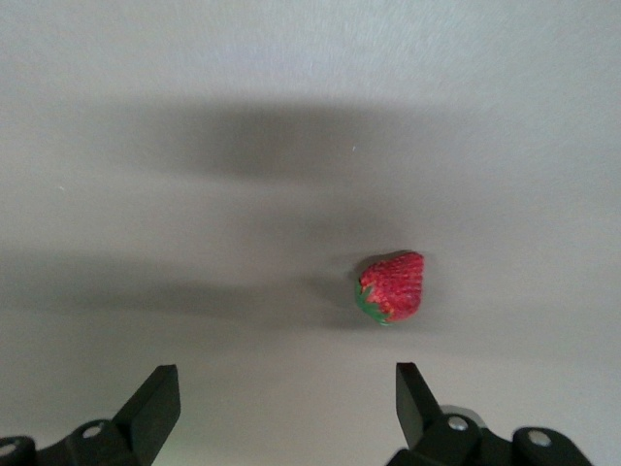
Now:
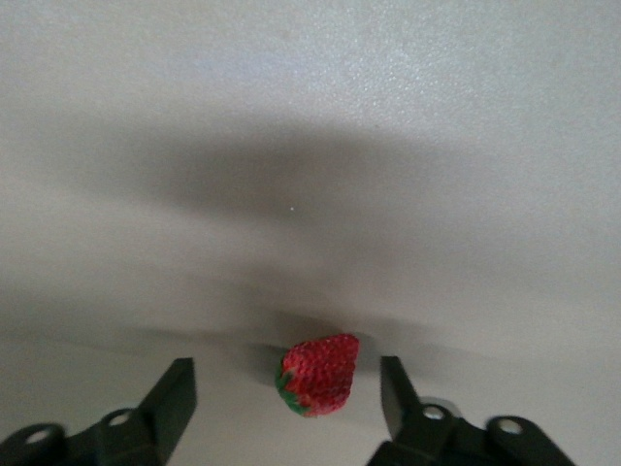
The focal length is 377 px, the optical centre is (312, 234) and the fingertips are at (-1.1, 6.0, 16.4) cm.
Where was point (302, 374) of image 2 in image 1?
[381, 287]
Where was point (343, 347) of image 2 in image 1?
[411, 263]
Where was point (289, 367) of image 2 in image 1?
[368, 283]
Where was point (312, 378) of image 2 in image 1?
[390, 289]
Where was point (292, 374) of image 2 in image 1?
[371, 288]
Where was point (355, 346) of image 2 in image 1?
[420, 261]
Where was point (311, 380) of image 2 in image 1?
[389, 290]
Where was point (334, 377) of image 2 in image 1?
[407, 287]
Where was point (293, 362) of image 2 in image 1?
[370, 279]
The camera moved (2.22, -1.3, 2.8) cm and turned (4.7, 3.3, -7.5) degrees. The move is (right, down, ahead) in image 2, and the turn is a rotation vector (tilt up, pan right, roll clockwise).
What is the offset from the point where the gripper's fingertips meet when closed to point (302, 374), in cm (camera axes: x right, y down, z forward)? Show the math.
Match in image 1: (381, 287)
Lens distortion: small
Without the rotation = (381, 287) rotated by (-4.7, -3.3, 7.5) degrees = (350, 326)
Parallax in x = 350 - 302 = 48 px
Pixels from centre = 350 - 312 = 38 px
Depth = (focal length × move right - pixels from centre × move ahead) / parallax = (377 × 2.22 - 38 × 2.8) / 48 = (836.94 - 106.4) / 48 = 730.54 / 48 = 15.2 cm
Right of the camera = (x - centre x) × depth / focal length = (302 - 312) × 15.2 / 377 = -0.4 cm
Down from the camera = (y - centre y) × depth / focal length = (374 - 234) × 15.2 / 377 = 5.6 cm
From the fingertips = (right, down, depth) - fingertips = (-0.4, 5.6, 15.2) - (-1.1, 6.0, 16.4) = (0.7, -0.4, -1.2) cm
Between the fingers? yes
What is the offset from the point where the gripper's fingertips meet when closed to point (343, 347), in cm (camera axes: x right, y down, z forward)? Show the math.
Match in image 1: (411, 263)
Lens distortion: small
Without the rotation = (411, 263) rotated by (-4.7, -3.3, 7.5) degrees = (382, 305)
Parallax in y = 305 - 347 = -42 px
Pixels from centre = 305 - 234 = 71 px
Depth = (focal length × move down - pixels from centre × move ahead) / parallax = (377 × (-1.3) - 71 × 2.8) / (-42) = (-490.1 - 198.8) / (-42) = -688.9 / (-42) = 16.4 cm
Right of the camera = (x - centre x) × depth / focal length = (343 - 312) × 16.4 / 377 = 1.3 cm
Down from the camera = (y - centre y) × depth / focal length = (347 - 234) × 16.4 / 377 = 4.9 cm
From the fingertips = (right, down, depth) - fingertips = (1.3, 4.9, 16.4) - (-1.1, 6.0, 16.4) = (2.4, -1.1, 0.0) cm
Between the fingers? maybe
